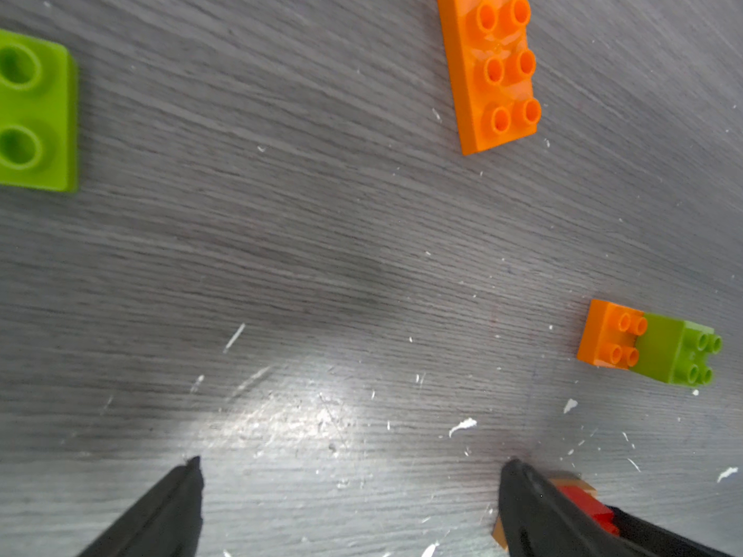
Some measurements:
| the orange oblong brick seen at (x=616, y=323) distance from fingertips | 0.165 m |
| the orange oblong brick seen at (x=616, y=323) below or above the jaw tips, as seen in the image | above |
